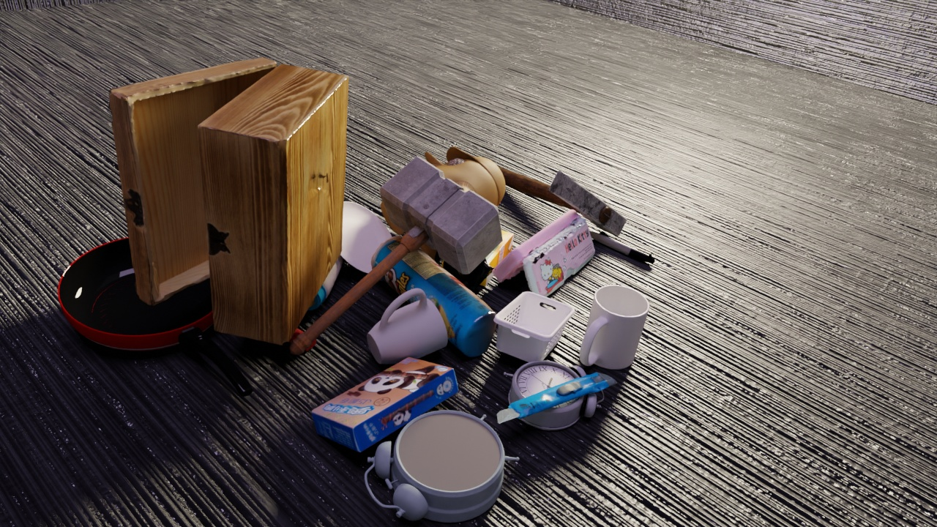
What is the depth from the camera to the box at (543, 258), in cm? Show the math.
Edges: (498, 282), (585, 218)
Physical span across the line of sight: about 17.4 cm
Apparent span = sqrt((585 - 498)^2 + (282 - 218)^2) = 108 px
Focal length: about 670 px
Depth = focal length * physical span / apparent span = 670 * 17.4 / 108 = 107.9 cm
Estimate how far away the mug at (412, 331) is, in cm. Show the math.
Edges: (367, 346), (440, 313)
Physical span across the line of sight: about 10.3 cm
Apparent span = sqrt((440 - 367)^2 + (346 - 313)^2) = 80 px
Depth = focal length * physical span / apparent span = 670 * 10.3 / 80 = 86.3 cm
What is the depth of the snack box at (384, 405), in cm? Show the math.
Edges: (324, 437), (450, 367)
Physical span across the line of sight: about 16.8 cm
Apparent span = sqrt((450 - 324)^2 + (437 - 367)^2) = 144 px
Depth = focal length * physical span / apparent span = 670 * 16.8 / 144 = 78.2 cm
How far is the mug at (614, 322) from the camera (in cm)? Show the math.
Edges: (625, 286), (603, 368)
Physical span across the line of sight: about 11.4 cm
Apparent span = sqrt((625 - 603)^2 + (368 - 286)^2) = 85 px
Depth = focal length * physical span / apparent span = 670 * 11.4 / 85 = 89.9 cm
